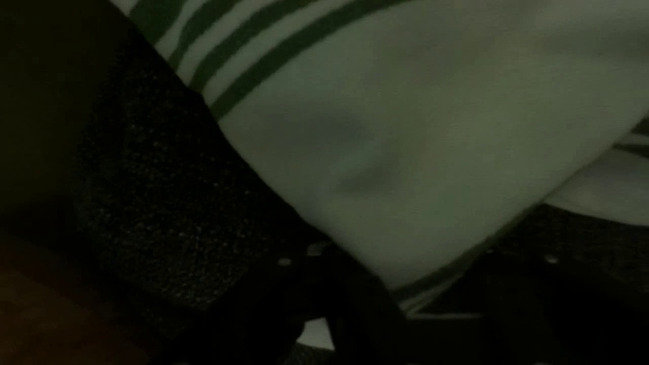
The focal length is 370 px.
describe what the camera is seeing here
A dim close-up of a white cloth with green stripes draped over a dark textured fabric surface, with dark gripper parts at the bottom edge.
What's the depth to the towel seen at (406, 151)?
119 millimeters
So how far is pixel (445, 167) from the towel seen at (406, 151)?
14 millimeters
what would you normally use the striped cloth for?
drying or wiping things
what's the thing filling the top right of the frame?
white cloth with green stripes
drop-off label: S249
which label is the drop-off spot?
The drop-off label is S249.
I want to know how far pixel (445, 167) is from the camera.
120 millimeters
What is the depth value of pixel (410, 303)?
132 millimeters
